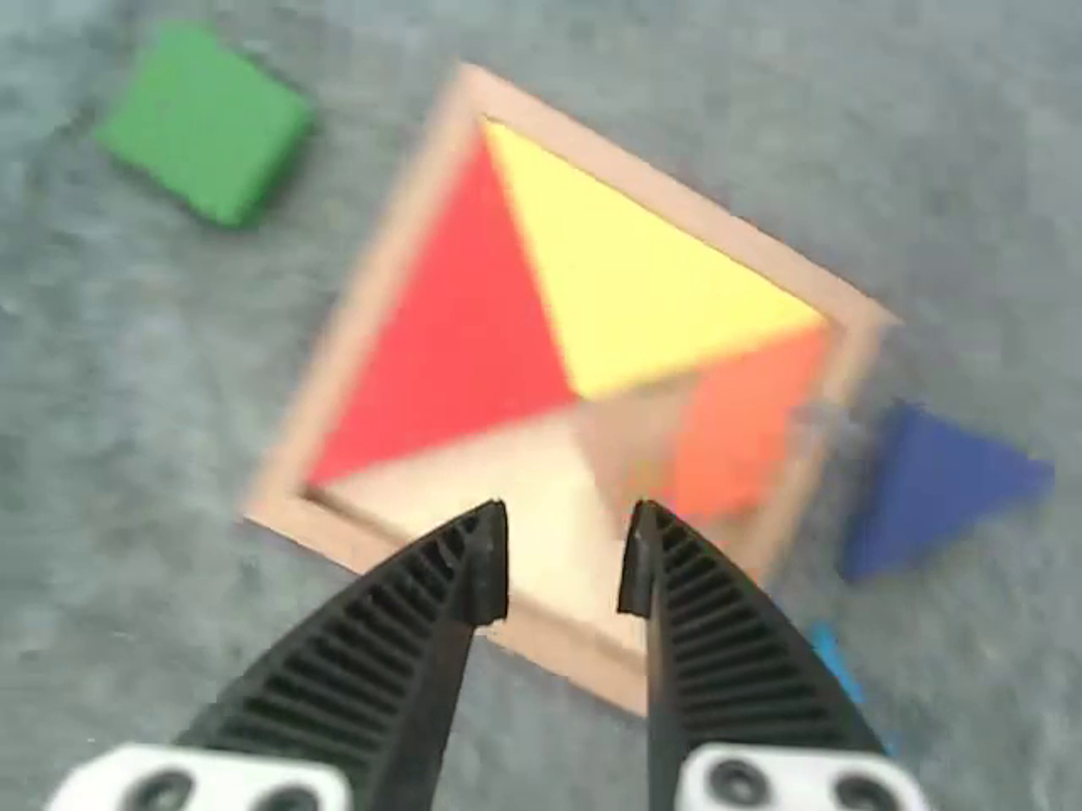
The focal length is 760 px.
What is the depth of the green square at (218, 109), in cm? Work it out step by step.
True span ≈ 3.9 cm
Edge pixels: (165, 190), (251, 60)
Span in the image = √((251 - 165)² + (190 - 60)²) = 156 px
Depth = focal length · true span / span in the image = 760 · 3.9 / 156 = 19.0 cm
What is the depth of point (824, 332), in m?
0.209
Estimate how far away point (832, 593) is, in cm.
21.1
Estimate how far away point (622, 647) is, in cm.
20.1
